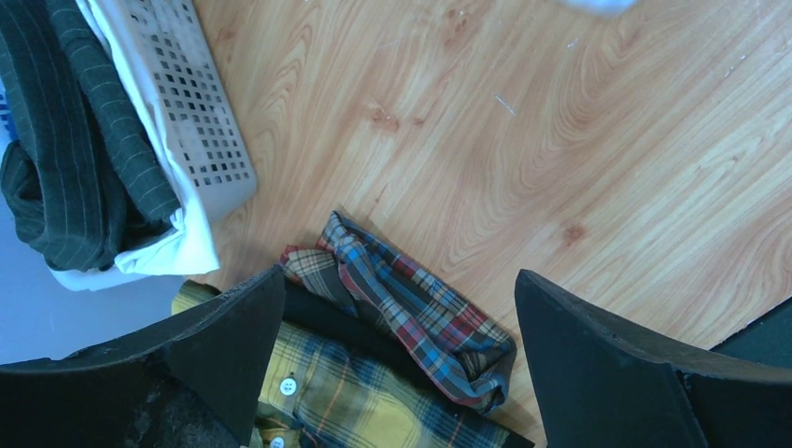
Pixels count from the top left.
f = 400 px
Does the button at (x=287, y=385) need to move down or up in the image so that it reaches the shirt at (x=353, y=271)?

Up.

Looking at this image, would you say the shirt at (x=353, y=271) sits to the right of the gripper?

No.

Is the gripper to the right or left of the button in the image?

Right.

